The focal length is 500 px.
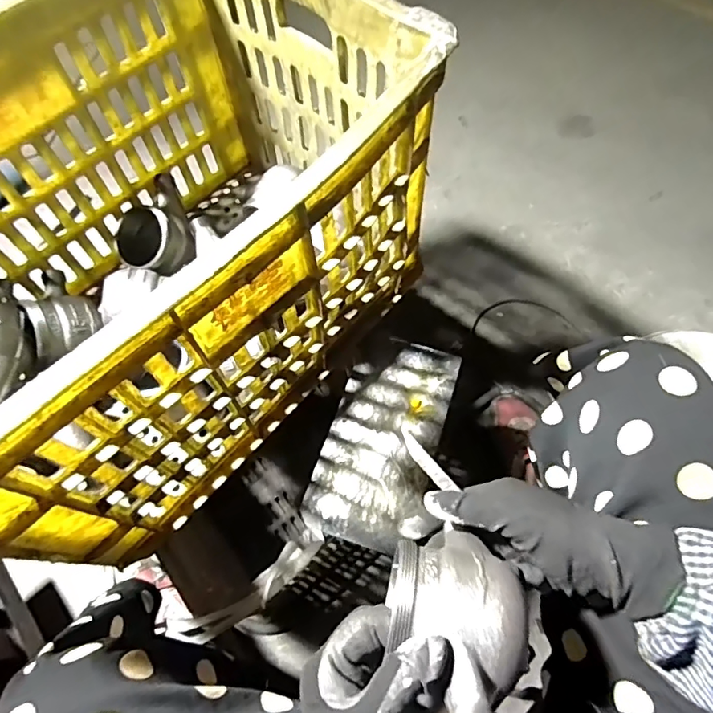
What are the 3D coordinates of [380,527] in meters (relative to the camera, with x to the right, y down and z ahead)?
(0.025, 0.176, 0.516)

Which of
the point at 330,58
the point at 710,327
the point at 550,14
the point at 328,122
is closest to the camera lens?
the point at 330,58

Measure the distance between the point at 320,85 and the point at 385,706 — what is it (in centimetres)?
54.5

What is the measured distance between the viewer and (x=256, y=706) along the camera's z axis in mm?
369

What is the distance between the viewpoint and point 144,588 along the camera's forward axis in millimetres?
557

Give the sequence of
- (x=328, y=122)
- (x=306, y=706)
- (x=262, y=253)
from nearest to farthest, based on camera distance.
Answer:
1. (x=306, y=706)
2. (x=262, y=253)
3. (x=328, y=122)

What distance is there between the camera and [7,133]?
0.48 meters

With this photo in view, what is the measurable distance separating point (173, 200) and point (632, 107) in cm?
106.7

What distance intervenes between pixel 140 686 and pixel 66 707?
4.3 cm

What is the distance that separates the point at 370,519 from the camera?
1.700 feet

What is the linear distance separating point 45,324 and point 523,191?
1043mm

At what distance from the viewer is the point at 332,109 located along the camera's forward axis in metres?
0.54

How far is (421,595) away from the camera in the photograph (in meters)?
0.29

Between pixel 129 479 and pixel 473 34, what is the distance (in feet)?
5.36

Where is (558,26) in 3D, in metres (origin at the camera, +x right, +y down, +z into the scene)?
(0.540, -0.881, 1.338)

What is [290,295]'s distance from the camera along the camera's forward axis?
1.307 feet

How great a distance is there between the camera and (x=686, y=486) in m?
0.35

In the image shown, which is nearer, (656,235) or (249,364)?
(249,364)

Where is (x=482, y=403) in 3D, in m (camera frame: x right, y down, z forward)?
(0.215, 0.080, 0.850)

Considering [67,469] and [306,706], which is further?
[67,469]

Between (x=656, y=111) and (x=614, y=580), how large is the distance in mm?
1162

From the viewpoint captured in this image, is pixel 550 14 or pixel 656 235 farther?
pixel 550 14

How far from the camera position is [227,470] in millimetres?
543
